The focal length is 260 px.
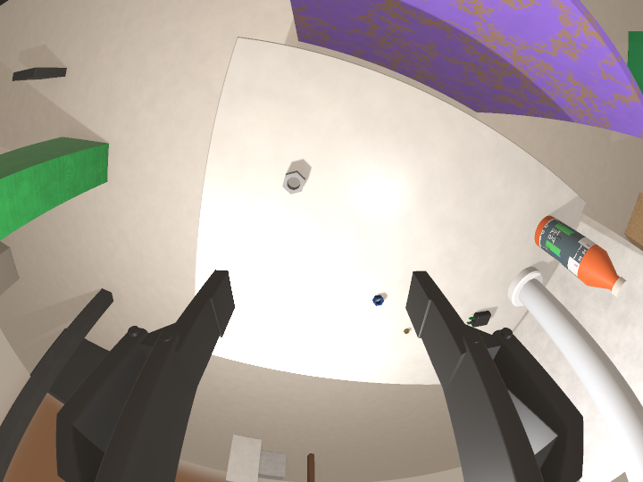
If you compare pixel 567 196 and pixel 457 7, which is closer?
pixel 457 7

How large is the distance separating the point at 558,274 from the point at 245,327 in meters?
0.993

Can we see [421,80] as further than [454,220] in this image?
Yes

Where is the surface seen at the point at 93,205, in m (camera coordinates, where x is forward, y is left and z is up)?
(0.931, 1.120, 0.173)

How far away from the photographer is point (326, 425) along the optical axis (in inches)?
71.11

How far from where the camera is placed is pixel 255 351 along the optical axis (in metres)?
0.475

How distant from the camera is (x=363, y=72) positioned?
0.273 m

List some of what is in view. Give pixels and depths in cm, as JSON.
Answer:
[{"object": "bottle", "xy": [579, 255], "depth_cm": 26.9}, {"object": "nut", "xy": [290, 188], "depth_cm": 32.6}, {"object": "charger", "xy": [480, 319], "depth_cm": 44.0}]

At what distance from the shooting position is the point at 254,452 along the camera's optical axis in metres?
1.814

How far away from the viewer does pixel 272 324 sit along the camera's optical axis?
442mm

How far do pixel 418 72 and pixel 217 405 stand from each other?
2368mm

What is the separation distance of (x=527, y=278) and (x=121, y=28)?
1.573 metres

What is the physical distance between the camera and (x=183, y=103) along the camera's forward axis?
2.579 ft

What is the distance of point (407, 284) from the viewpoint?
412 mm

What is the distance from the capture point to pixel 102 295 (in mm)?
1101

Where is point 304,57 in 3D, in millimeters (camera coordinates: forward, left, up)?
(263, 21, 223)

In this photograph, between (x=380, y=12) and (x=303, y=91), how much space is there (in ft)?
1.064

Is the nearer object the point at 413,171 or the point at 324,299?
the point at 413,171
